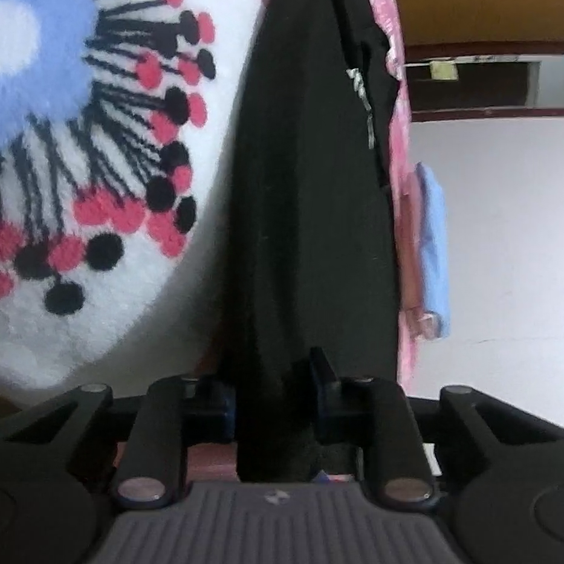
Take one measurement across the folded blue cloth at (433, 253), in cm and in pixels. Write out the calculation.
Physical span ≈ 33.1 cm
Endpoints: (429, 168), (438, 338)
Span in the image = √((438 - 429)² + (338 - 168)²) = 170 px
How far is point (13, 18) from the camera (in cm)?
6.7
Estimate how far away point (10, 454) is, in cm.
6.1
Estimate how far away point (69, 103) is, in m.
0.084
